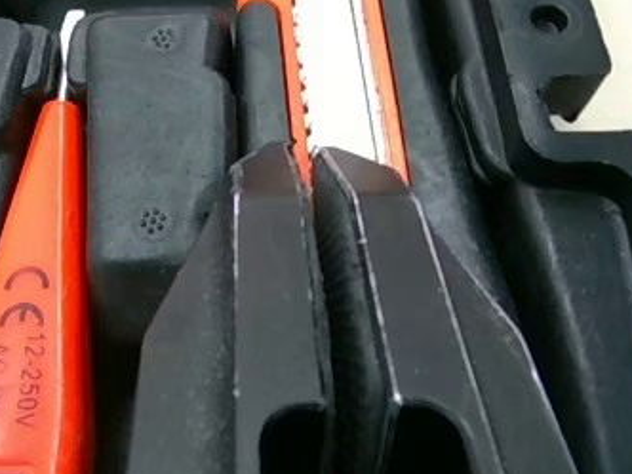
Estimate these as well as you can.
Q: Say the depth of the orange-and-steel box cutter @ <322, 27>.
A: 117 mm
Q: Quick one: depth of pixel <415, 56>?
A: 114 mm
Q: Which lies at a shorter distance from the camera: pixel <35, 75> or pixel <181, 299>?
A: Pixel <181, 299>
Q: Going by depth from the camera, is pixel <596, 463> the nearer one relative to pixel <14, 177>? True or false?
A: True
Q: distance from camera to pixel <79, 412>?
A: 91 mm
Q: If you measured straight from the orange-and-steel box cutter @ <322, 27> to pixel <596, 463> with a ruler, what would you get?
A: 72 mm
Q: Estimate the camera's range to pixel <547, 320>.
A: 96 mm
